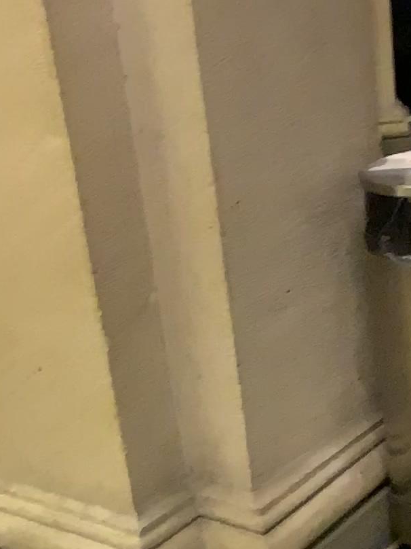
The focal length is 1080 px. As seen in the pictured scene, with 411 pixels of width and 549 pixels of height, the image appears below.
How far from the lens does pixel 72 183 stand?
2.05 meters

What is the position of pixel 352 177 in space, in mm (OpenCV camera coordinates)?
(329, -215, 2449)

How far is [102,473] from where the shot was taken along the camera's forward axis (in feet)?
7.28

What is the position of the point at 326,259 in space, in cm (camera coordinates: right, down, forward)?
(27, -3, 241)

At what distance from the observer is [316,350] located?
2.41 meters

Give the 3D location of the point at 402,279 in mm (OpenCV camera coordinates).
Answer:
(411, 11, 2247)

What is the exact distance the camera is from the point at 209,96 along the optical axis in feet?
6.78

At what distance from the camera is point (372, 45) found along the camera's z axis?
247 cm

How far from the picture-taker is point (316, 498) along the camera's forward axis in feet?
7.73

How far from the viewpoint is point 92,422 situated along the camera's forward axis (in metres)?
2.20

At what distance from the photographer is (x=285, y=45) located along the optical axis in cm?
224

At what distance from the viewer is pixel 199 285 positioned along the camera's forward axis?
2.17m
